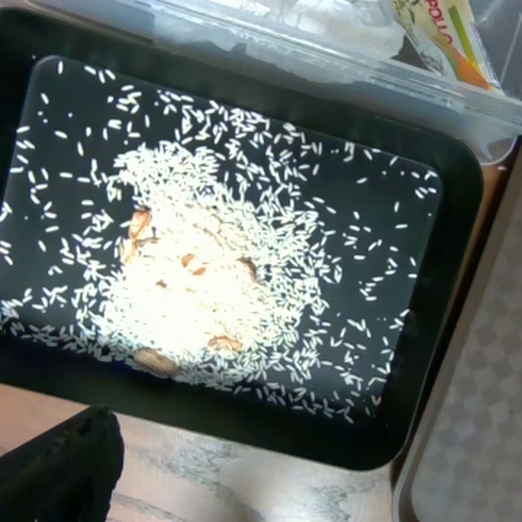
**Question:** How much space is there between your fingertips and the black tray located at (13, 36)?
**Answer:** 26.7 cm

